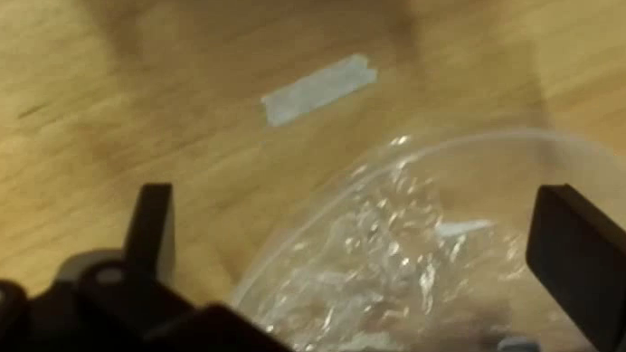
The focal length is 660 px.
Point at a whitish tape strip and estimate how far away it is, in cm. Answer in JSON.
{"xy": [317, 90], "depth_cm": 23.3}
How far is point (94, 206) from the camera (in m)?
0.24
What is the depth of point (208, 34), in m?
0.22
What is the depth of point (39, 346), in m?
0.11
